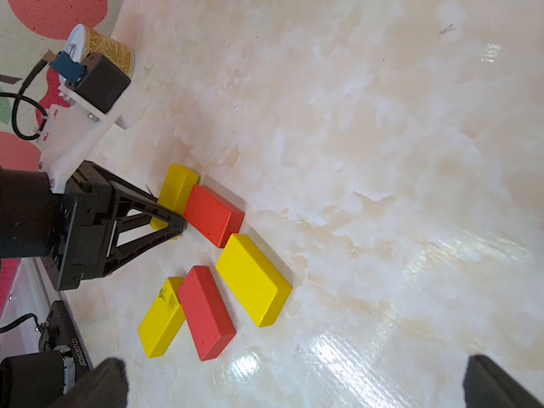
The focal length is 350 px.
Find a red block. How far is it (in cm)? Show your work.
Pixel: (213, 331)
Endpoints: (190, 270), (220, 352)
Size in pixels = √((220 − 190)² + (352 − 270)²) = 87 px
Physical size ≈ 6.6 cm
Depth = focal length × physical size ÷ size in pixels = 350 × 6.6 ÷ 87 = 26.6 cm
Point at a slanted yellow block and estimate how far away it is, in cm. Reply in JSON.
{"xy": [181, 178], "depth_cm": 33.3}
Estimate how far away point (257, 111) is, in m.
0.300
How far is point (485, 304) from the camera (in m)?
0.169
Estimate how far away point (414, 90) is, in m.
0.213
